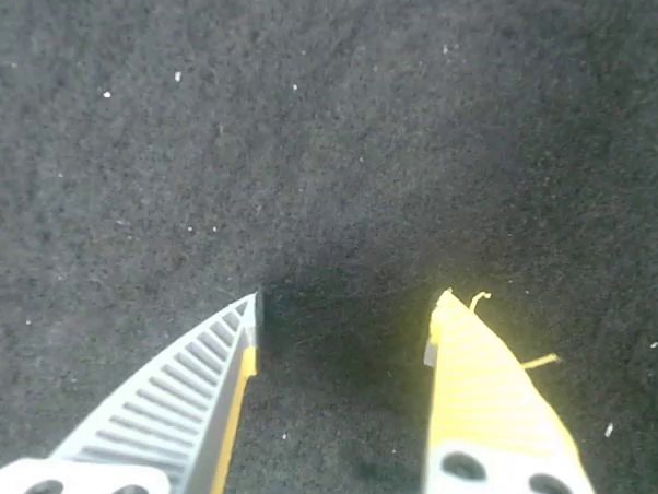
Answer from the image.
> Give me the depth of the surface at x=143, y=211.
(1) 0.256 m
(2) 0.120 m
2
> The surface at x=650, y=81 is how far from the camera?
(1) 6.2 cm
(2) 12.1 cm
2
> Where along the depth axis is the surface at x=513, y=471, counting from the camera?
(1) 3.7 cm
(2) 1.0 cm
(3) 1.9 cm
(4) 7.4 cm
4
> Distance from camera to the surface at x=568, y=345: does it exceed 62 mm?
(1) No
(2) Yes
2
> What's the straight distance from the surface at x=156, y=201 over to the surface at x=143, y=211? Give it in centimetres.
0.4 cm
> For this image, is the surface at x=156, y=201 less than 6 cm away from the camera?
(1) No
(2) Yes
1
